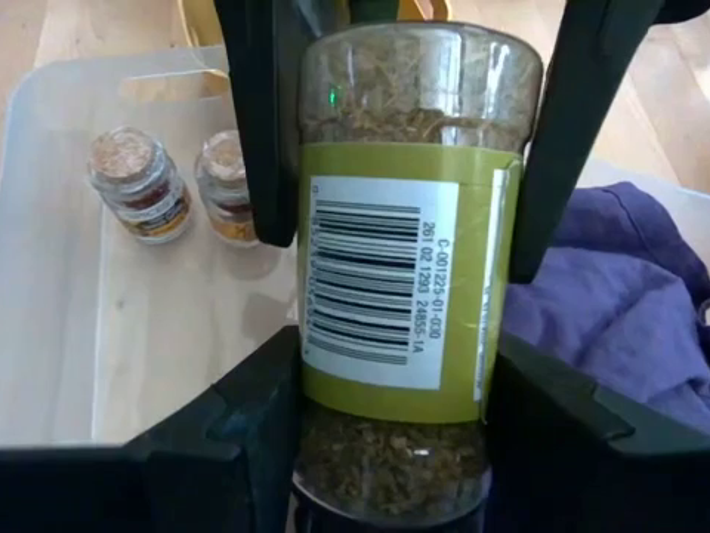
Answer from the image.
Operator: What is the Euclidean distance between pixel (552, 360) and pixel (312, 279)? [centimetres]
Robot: About 4.4 cm
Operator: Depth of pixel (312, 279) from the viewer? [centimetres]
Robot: About 8.7 cm
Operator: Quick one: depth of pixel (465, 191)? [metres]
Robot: About 0.077 m
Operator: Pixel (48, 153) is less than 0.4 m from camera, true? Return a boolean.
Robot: True
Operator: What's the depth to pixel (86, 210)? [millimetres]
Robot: About 284 mm
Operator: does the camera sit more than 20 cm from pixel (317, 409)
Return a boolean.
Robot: False
